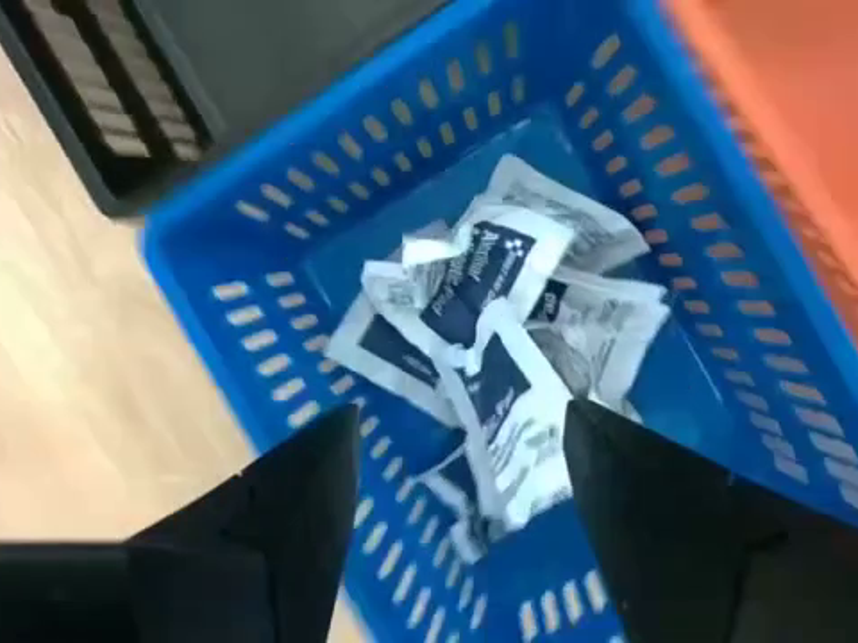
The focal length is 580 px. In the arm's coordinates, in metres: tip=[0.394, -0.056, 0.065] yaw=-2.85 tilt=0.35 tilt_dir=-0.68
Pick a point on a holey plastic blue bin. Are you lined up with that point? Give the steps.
Holey plastic blue bin: pixel (242, 306)
Going straight down, the gripper lands at: (476, 392)
Error right in the picture ≈ -0.055 m
Error up in the picture ≈ 0.021 m
Picture right, in the arm's axes = (cos(yaw), sin(yaw)) = (cos(-2.85), sin(-2.85)) = (-0.958, -0.287)
Picture up, in the arm's axes = (-sin(yaw), cos(yaw)) = (0.287, -0.958)
Move = error right × picture right + error up × picture up = -0.055 × (-0.958, -0.287) + 0.021 × (0.287, -0.958) = (0.059, -0.004) m
Goal = tip + move = (0.394, -0.056) + (0.059, -0.004) = (0.453, -0.060) m
Length of the move = √(0.059² + (-0.004)²) = 0.059 m
Lined up (within 0.02 m)? 0.059 ≥ 0.02, so no
